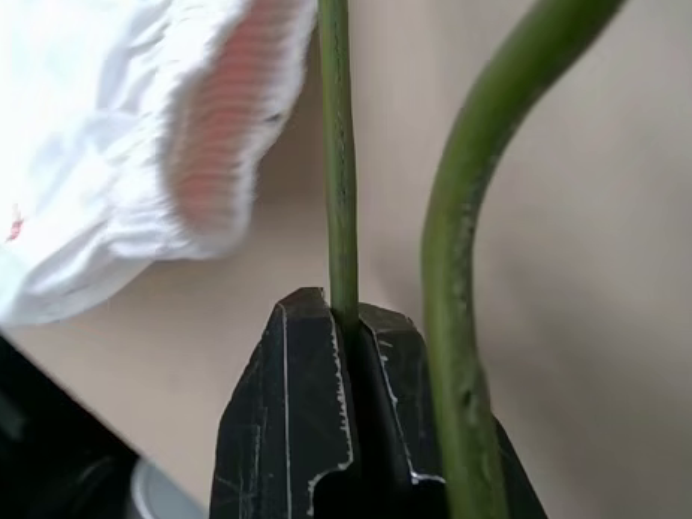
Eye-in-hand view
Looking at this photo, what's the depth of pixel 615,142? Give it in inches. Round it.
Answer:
4 in
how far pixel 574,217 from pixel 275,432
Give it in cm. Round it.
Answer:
7 cm
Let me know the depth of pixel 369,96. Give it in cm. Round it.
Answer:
11 cm
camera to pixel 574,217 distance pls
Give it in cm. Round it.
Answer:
10 cm
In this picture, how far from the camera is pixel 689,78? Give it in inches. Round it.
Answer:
4 in
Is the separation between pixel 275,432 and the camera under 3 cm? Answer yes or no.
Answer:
no
